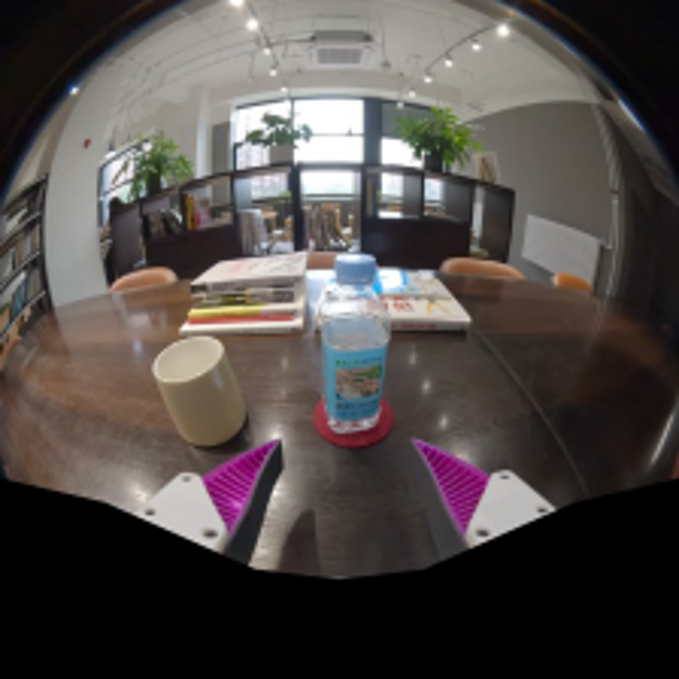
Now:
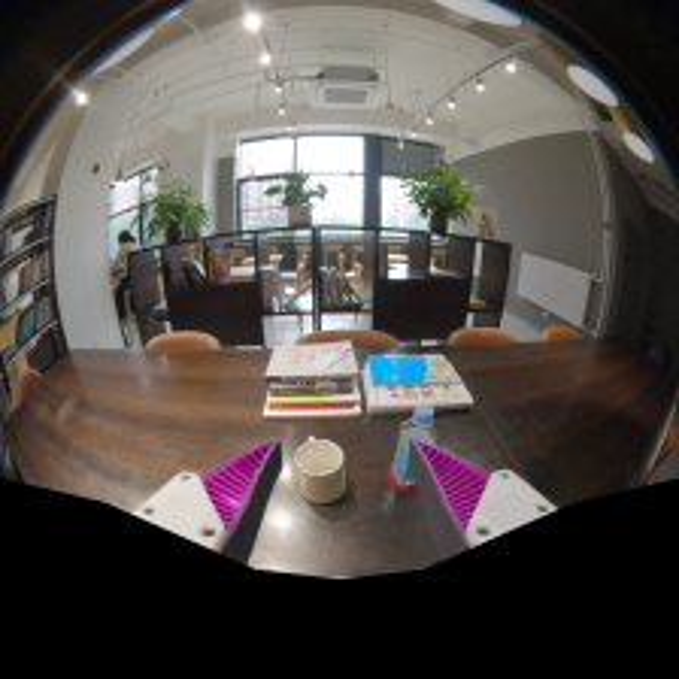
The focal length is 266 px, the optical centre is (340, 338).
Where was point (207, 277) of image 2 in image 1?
[185, 224]
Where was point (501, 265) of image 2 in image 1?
[504, 213]
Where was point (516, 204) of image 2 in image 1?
[521, 166]
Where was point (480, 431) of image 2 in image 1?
[481, 360]
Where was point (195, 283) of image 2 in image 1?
[174, 232]
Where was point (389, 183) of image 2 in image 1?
[389, 143]
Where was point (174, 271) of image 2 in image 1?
[153, 223]
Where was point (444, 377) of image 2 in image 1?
[429, 291]
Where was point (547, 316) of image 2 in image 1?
hidden
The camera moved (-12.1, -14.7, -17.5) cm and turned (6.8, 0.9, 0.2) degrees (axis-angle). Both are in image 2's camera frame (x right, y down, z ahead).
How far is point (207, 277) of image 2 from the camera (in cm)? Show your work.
In image 1: (185, 224)
Lens distortion: too large to triangulate
Estimated depth ≈ 160.9 cm
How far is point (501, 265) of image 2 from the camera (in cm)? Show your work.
In image 1: (504, 213)
Lens distortion: too large to triangulate
Estimated depth ≈ 181.5 cm
